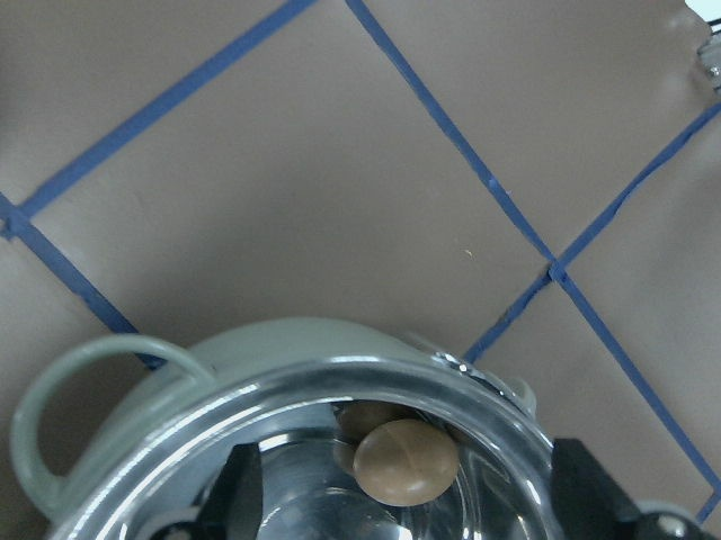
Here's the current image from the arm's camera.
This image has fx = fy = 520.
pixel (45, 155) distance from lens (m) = 0.285
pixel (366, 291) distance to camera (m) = 0.338
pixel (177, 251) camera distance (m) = 0.305
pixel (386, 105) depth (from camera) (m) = 0.343
